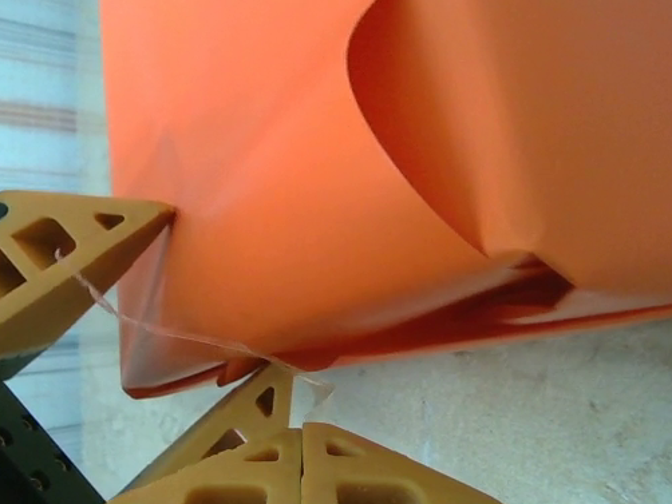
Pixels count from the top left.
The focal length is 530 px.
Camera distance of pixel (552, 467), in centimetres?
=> 12.4
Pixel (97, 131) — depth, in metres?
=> 0.541
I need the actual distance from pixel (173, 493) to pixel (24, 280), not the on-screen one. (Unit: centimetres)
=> 7.4
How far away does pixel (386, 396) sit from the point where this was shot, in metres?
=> 0.171
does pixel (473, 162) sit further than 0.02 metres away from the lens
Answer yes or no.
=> Yes
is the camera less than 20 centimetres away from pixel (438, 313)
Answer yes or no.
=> Yes
